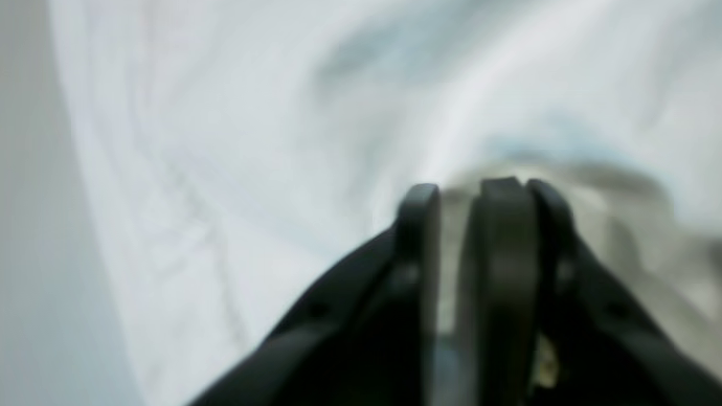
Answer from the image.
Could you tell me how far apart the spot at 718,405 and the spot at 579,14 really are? ~0.092 metres.
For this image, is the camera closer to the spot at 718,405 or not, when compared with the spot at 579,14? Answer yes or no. Yes.
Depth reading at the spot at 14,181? ~0.164 metres.
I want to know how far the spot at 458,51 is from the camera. ~0.133 metres.
